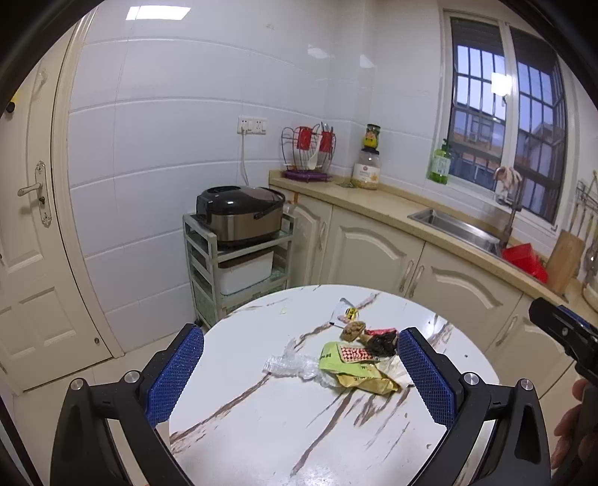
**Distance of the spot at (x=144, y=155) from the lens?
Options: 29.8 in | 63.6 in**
29.8 in

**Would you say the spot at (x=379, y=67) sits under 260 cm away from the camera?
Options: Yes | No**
Yes

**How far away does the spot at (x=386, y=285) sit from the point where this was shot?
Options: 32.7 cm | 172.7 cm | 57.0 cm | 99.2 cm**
99.2 cm

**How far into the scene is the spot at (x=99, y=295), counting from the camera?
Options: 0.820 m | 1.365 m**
0.820 m

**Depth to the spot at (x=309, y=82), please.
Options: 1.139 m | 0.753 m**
1.139 m

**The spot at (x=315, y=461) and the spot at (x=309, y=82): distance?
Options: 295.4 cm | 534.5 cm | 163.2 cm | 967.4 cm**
163.2 cm

